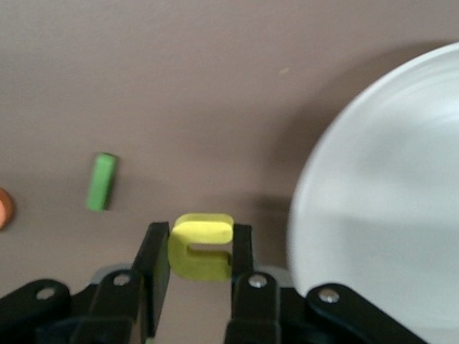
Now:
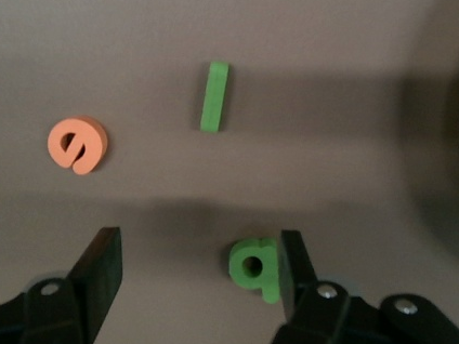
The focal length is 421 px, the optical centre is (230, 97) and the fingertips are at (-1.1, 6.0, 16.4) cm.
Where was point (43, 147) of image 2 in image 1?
out of view
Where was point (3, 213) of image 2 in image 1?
out of view
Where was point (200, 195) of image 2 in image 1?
[86, 260]
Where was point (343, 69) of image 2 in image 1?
[208, 171]
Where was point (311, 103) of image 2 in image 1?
[180, 195]
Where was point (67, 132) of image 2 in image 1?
out of view
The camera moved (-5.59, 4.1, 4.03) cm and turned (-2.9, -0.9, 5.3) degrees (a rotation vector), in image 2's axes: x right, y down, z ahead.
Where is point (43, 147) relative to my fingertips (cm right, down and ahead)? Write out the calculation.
In image 1: out of view, so can't triangulate
Depth by eye ≈ 20.1 cm
Right of the camera = (x − centre x) × depth / focal length = (43 − 230) × 20.1 / 421 = -8.9 cm
Down from the camera = (y − centre y) × depth / focal length = (147 − 97) × 20.1 / 421 = 2.4 cm
Offset = (right, down, depth) − fingertips = (-8.9, 2.4, 20.1) − (-1.1, 6.0, 16.4) = (-7.8, -3.6, 3.7) cm
Between the fingers? no
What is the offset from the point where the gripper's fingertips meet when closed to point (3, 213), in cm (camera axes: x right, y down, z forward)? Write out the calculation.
In image 1: out of view, so can't triangulate
Depth by eye ≈ 20.9 cm
Right of the camera = (x − centre x) × depth / focal length = (3 − 230) × 20.9 / 421 = -11.3 cm
Down from the camera = (y − centre y) × depth / focal length = (213 − 97) × 20.9 / 421 = 5.8 cm
Offset = (right, down, depth) − fingertips = (-11.3, 5.8, 20.9) − (-1.1, 6.0, 16.4) = (-10.2, -0.2, 4.5) cm
Between the fingers? no
